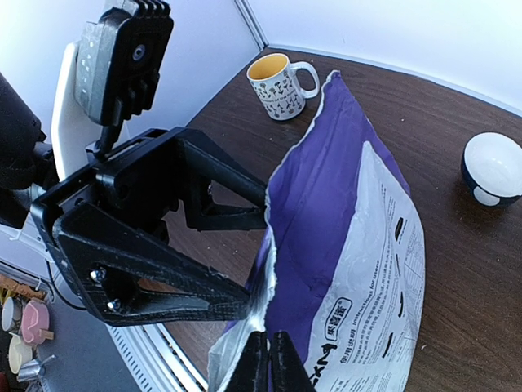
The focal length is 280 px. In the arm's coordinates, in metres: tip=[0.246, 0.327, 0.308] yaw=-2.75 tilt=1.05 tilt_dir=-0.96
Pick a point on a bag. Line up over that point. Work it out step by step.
Bag: at (336, 281)
Spot straight below the gripper: (350, 349)
Offset right in the picture ≈ 0.024 m (measured parallel to the ground, though from here the point appears left of the landing spot)
Offset up in the picture ≈ 0.027 m
Picture right, in the arm's axes = (cos(yaw), sin(yaw)) = (cos(-2.75), sin(-2.75)) = (-0.924, -0.382)
Picture up, in the arm's axes = (-sin(yaw), cos(yaw)) = (0.382, -0.924)
Move = offset right × picture right + offset up × picture up = 0.024 × (-0.924, -0.382) + 0.027 × (0.382, -0.924) = (-0.012, -0.034) m
New position = tip + move = (0.246, 0.327) + (-0.012, -0.034) = (0.234, 0.293) m
Distance to move = √((-0.012)² + (-0.034)²) = 0.036 m
Lined up already (within 0.02 m)? 0.036 ≥ 0.02, so no
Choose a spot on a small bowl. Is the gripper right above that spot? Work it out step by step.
Small bowl: at (492, 157)
Spot straight below the gripper: (350, 349)
Offset right in the picture ≈ 0.277 m
Offset up in the picture ≈ 0.220 m
Picture right, in the arm's axes = (cos(yaw), sin(yaw)) = (cos(-2.75), sin(-2.75)) = (-0.924, -0.382)
Picture up, in the arm's axes = (-sin(yaw), cos(yaw)) = (0.382, -0.924)
Move = offset right × picture right + offset up × picture up = 0.277 × (-0.924, -0.382) + 0.220 × (0.382, -0.924) = (-0.172, -0.309) m
New position = tip + move = (0.246, 0.327) + (-0.172, -0.309) = (0.074, 0.018) m
Distance to move = √((-0.172)² + (-0.309)²) = 0.354 m
Lined up (within 0.02 m)? 0.354 ≥ 0.02, so no
